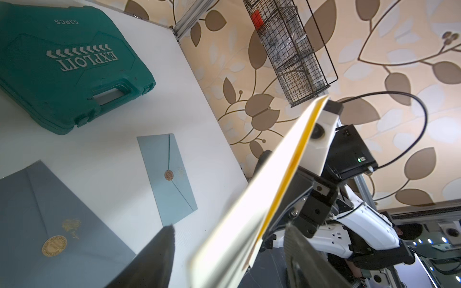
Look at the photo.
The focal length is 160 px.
Suppose a calibration error shifted a marker from the blue-grey envelope located at x=173, y=195 to the dark grey envelope located at x=42, y=211. In which direction is the shift, left or right? -> left
Someone who gets it right says the blue-grey envelope located at x=173, y=195 is on which side of the gripper in the camera view, right or left? -> left
Suppose a depth sensor's output is colored so far things are bright and near things are dark. Which of the dark grey envelope located at x=42, y=211 or the blue-grey envelope located at x=173, y=195 shows up brighter? -> the blue-grey envelope
Which would a lidar pulse from the camera bounce back from sooner: the blue-grey envelope located at x=173, y=195 or the dark grey envelope located at x=42, y=211? -> the dark grey envelope
